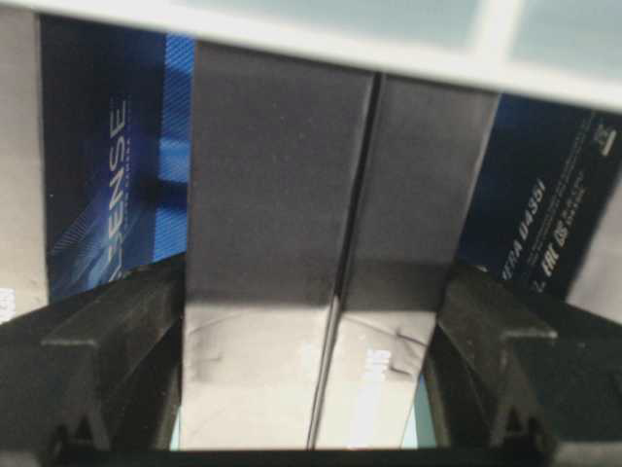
Q1. Is it point [287, 330] or point [35, 27] that's closer to the camera?
A1. point [35, 27]

Q2. What distance separates point [391, 272] from the camera?
A2. 13.0 centimetres

Q3. By how much does the camera's distance to point [93, 197] exceed its distance to point [205, 133]?
A3. 4.0 centimetres

Q4. Straight-line distance, point [287, 330] to point [391, 272]?
A4. 2.5 centimetres

Q5. Give me the range from the camera to point [213, 71].
A5. 10.8 centimetres

Q6. Is point [371, 161] less than 30 centimetres away from where the picture was taken? Write 1 for yes and 0 for no.
A6. 1

Q7. What is the direct line distance between point [205, 133] and point [371, 161]?
A7. 3.1 centimetres

Q8. Next, the distance between point [213, 71] and point [93, 197].
A8. 6.0 centimetres

